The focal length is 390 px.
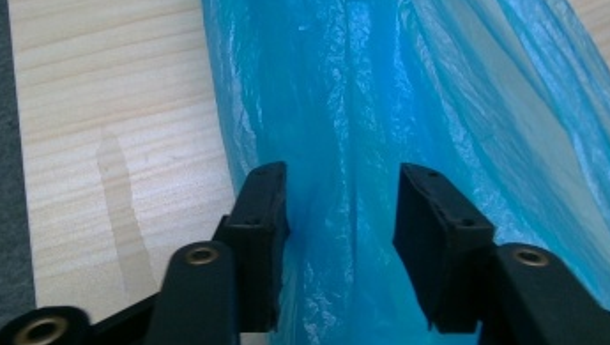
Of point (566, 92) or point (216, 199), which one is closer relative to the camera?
point (216, 199)

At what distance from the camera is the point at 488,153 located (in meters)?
0.151

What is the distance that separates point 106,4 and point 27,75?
0.049 meters

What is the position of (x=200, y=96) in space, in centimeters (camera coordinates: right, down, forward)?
(-4.4, -3.2, 16.2)

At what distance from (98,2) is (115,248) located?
0.122m

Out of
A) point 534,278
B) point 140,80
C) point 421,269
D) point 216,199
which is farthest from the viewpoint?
point 140,80

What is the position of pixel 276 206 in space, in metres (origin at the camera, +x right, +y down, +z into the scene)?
(-0.006, 0.007, 0.083)

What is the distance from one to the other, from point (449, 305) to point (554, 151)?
0.116 metres

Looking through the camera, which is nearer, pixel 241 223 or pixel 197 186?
pixel 241 223

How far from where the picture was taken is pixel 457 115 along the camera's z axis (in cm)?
15.9

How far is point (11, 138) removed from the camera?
2.849ft

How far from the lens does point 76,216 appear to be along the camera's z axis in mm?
137

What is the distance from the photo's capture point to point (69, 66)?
165 millimetres

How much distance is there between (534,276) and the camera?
0.062 meters

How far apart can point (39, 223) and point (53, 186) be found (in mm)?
14

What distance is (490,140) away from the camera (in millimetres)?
156

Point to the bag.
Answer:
(379, 142)

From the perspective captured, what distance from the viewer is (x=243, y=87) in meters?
0.144
